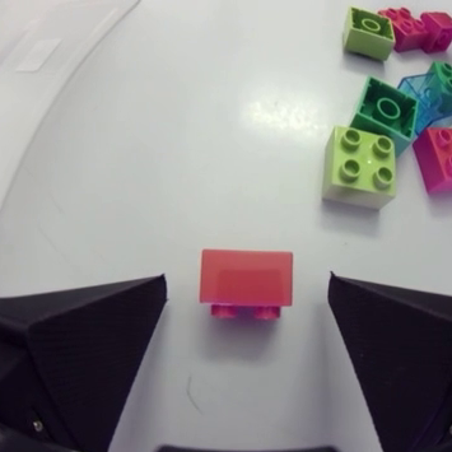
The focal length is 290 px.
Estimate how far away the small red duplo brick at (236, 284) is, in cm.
9.9
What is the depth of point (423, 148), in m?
0.14
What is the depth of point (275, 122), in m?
0.15
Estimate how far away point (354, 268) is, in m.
0.13
